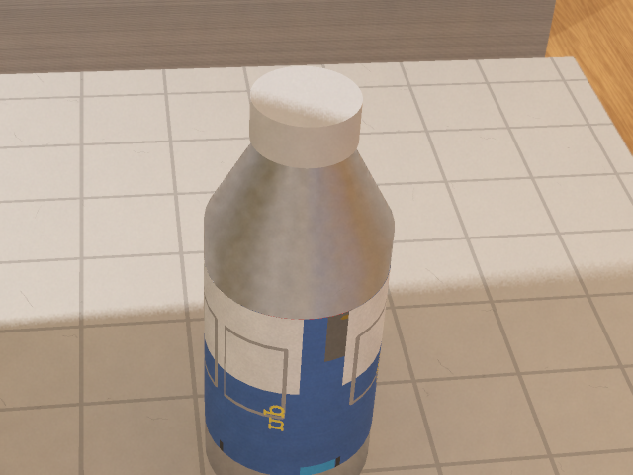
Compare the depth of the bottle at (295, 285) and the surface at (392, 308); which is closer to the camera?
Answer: bottle at (295, 285)
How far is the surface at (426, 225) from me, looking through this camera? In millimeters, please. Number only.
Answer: 508
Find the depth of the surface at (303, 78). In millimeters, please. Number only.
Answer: 332
